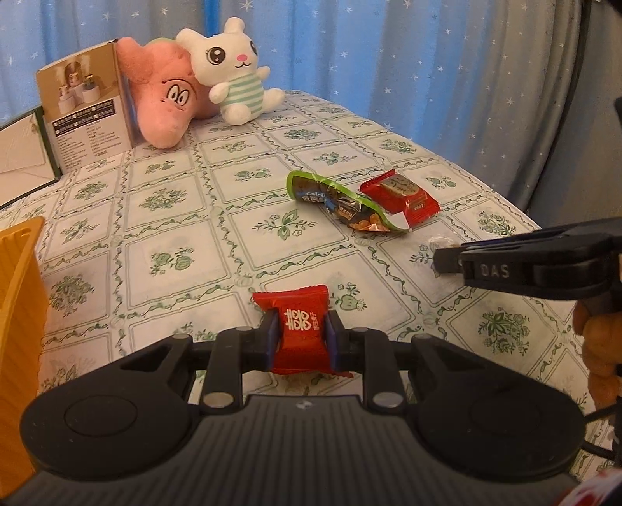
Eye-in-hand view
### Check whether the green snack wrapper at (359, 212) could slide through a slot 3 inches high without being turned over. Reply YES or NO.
YES

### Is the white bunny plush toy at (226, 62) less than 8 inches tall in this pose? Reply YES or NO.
YES

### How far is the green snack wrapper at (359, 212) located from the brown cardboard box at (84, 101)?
Best guess: 16.5 inches.

